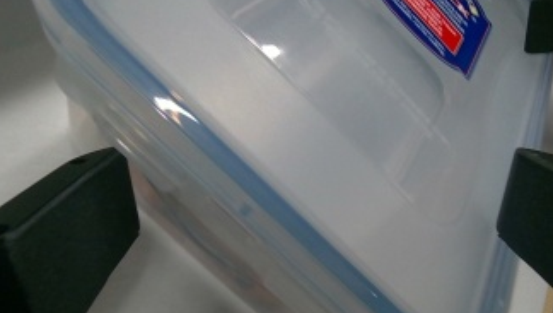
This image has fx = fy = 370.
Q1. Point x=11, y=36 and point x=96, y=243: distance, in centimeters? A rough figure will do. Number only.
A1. 10

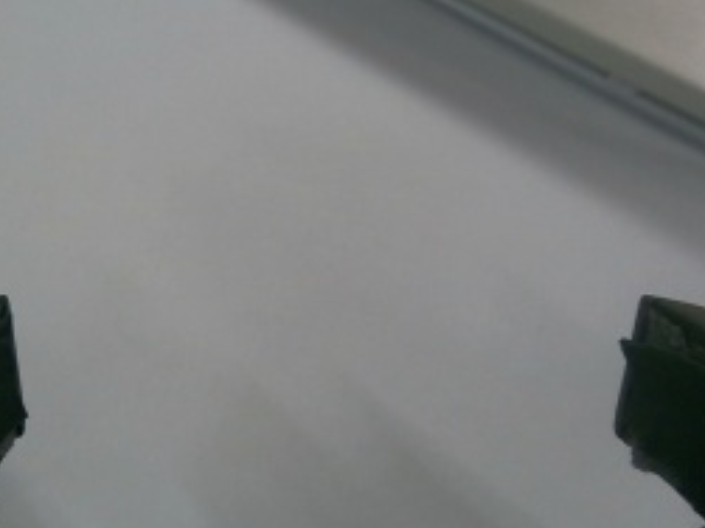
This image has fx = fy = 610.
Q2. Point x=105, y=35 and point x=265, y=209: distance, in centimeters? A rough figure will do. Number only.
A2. 9

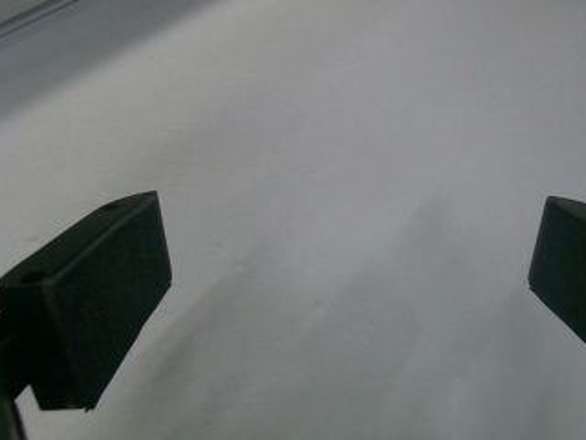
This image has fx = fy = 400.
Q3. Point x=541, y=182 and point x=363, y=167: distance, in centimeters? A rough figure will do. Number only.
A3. 7

